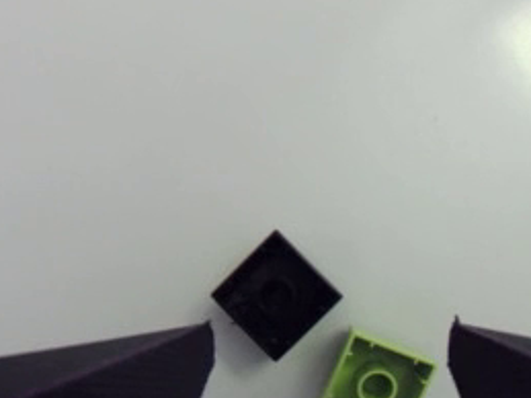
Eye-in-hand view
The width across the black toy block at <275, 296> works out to 3.1 cm.
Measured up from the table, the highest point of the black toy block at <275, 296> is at 2.3 cm.
